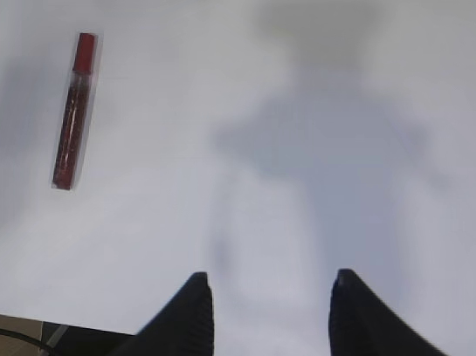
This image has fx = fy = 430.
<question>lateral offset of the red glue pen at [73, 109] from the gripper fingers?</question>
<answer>It's 0.155 meters to the left.</answer>
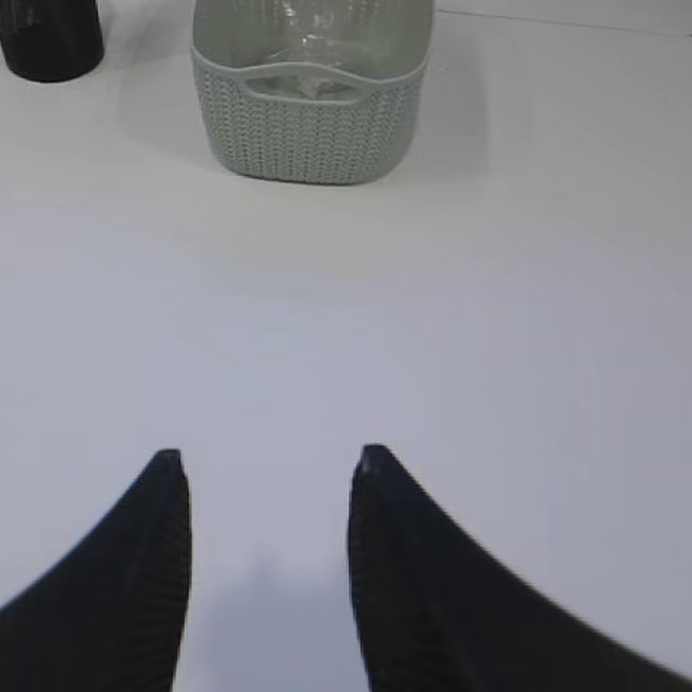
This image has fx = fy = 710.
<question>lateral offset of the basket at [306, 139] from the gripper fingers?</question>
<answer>It's 0.032 meters to the right.</answer>
